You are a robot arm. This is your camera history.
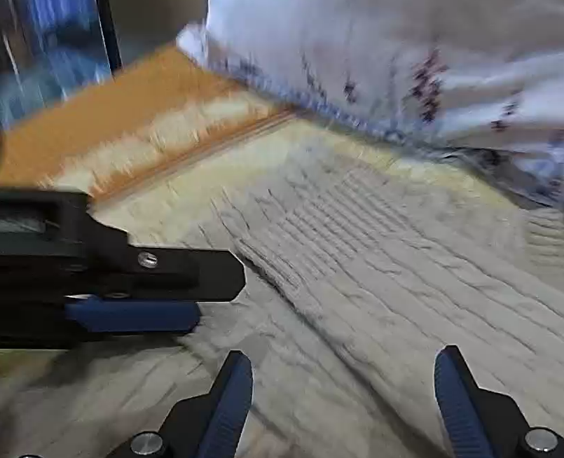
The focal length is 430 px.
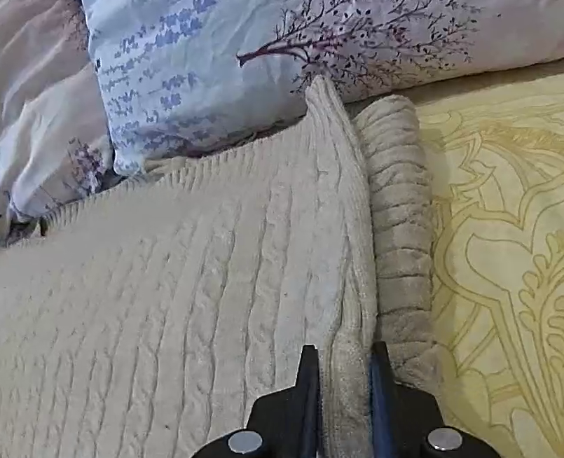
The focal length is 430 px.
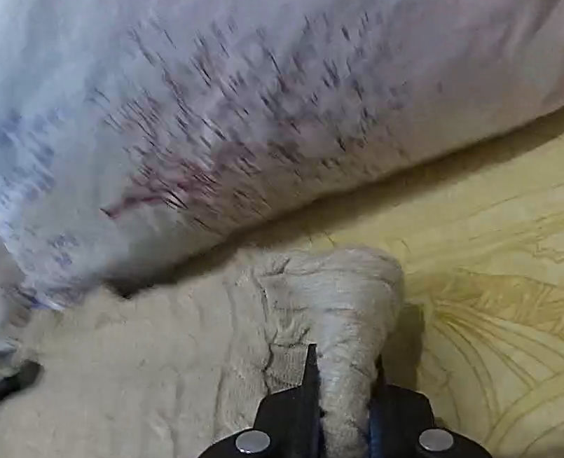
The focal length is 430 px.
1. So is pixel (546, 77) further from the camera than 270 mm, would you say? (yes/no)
no
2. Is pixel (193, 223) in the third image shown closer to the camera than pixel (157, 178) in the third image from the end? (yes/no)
yes
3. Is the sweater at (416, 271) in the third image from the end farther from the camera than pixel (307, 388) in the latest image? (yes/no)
yes
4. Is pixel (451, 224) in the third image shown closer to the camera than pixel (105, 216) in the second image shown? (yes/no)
yes
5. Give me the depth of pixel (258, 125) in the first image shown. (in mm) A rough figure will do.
~355 mm
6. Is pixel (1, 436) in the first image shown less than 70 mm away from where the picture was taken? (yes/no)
no
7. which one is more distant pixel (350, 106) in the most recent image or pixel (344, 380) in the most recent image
pixel (350, 106) in the most recent image
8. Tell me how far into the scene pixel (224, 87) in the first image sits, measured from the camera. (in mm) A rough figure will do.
~418 mm
